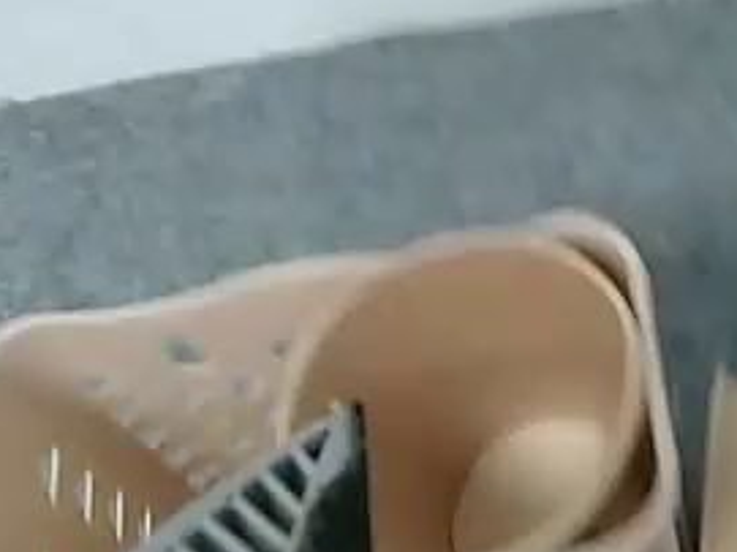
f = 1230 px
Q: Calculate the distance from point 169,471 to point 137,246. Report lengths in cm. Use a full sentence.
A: The distance of point 169,471 from point 137,246 is about 15.4 centimeters.
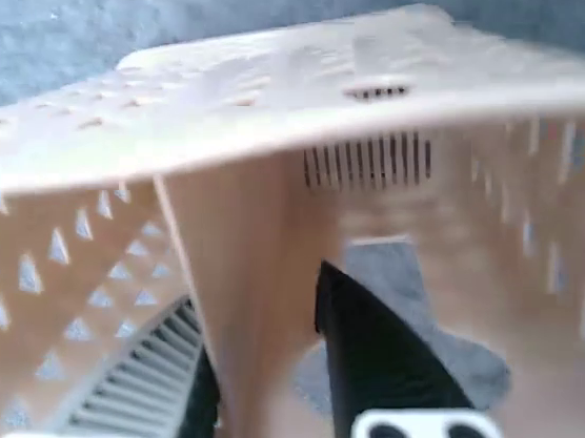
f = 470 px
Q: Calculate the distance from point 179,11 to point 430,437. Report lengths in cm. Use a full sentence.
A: The distance of point 179,11 from point 430,437 is about 20.0 centimeters.
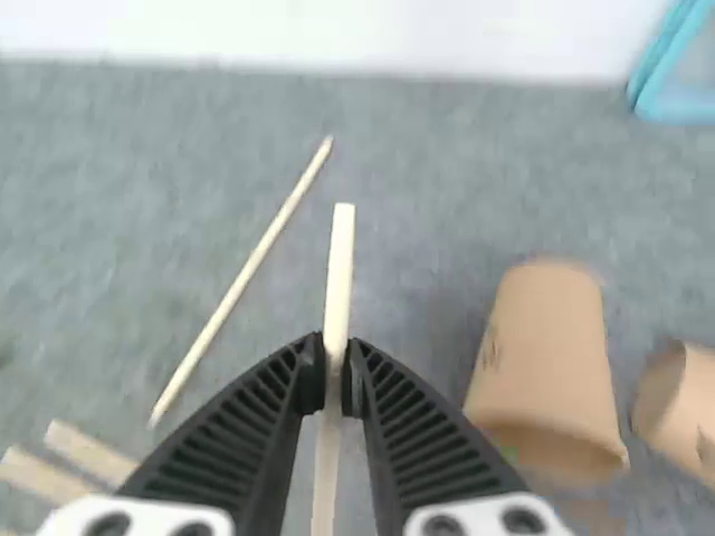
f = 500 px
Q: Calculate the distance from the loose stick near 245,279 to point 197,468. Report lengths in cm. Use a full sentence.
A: The distance of the loose stick near 245,279 from point 197,468 is about 21.8 centimeters.
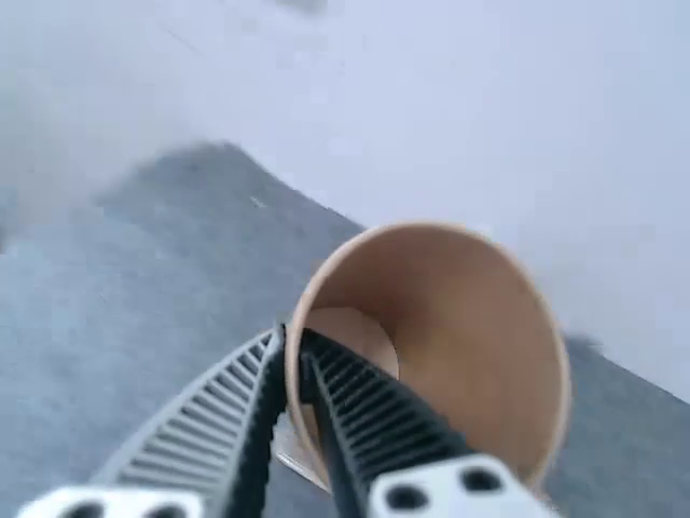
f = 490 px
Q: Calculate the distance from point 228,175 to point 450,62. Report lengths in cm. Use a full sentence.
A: The distance of point 228,175 from point 450,62 is about 26.1 centimeters.
